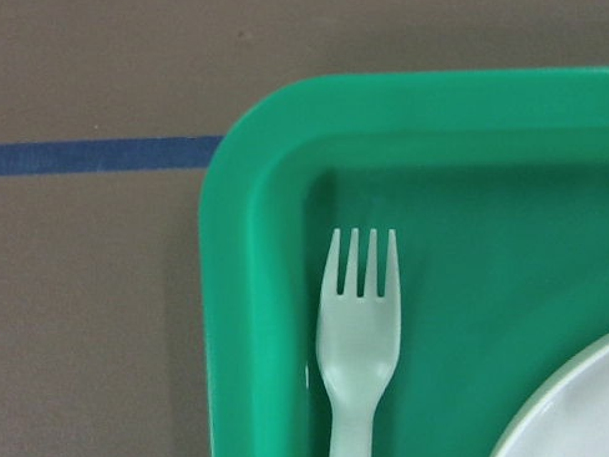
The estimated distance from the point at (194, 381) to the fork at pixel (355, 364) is 0.061 meters.
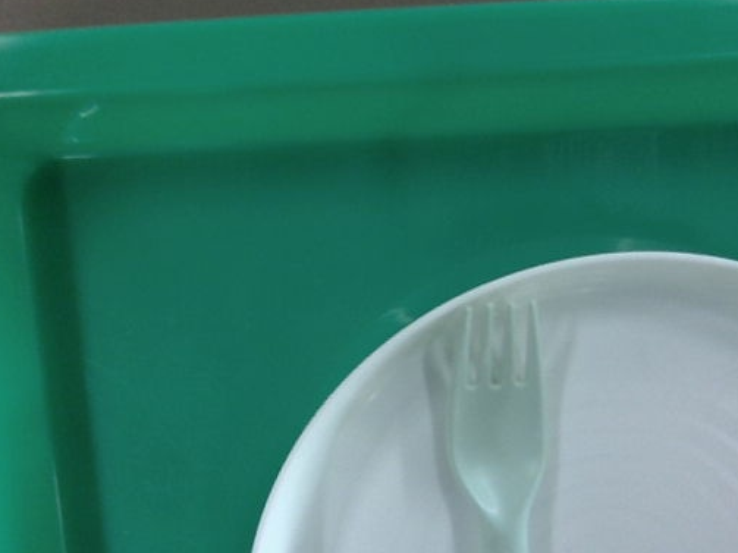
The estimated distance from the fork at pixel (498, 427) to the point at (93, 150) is 0.126 meters.
